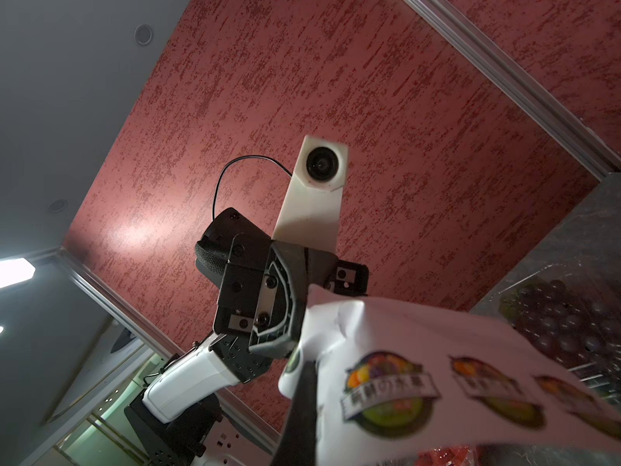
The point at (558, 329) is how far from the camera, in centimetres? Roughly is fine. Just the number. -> 35
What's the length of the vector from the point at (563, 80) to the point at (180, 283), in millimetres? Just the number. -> 949
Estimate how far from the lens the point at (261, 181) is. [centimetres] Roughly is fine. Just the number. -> 65
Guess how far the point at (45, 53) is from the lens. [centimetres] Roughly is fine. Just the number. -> 140
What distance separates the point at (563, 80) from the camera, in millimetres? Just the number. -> 471
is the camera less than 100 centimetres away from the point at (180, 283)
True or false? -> true
